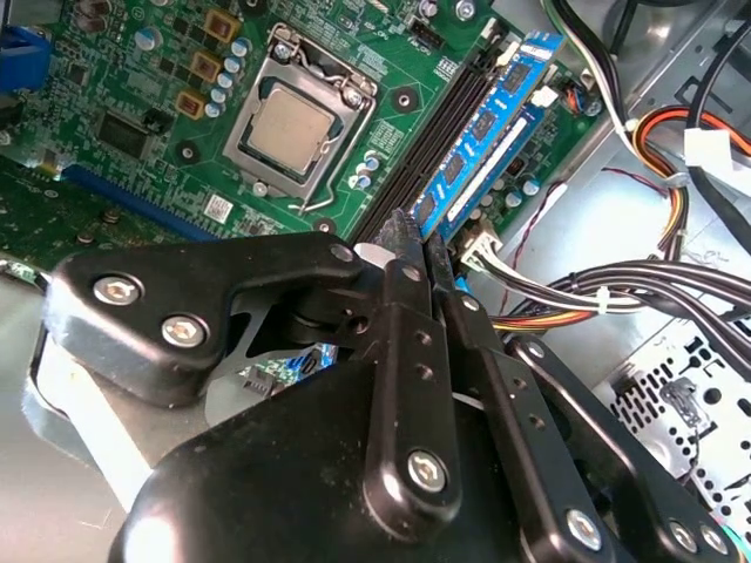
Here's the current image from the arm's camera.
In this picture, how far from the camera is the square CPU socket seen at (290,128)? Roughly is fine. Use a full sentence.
From where the picture was taken, the square CPU socket seen at (290,128) is about 21cm away.

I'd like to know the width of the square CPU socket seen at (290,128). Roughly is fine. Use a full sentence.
The breadth of the square CPU socket seen at (290,128) is about 3cm.

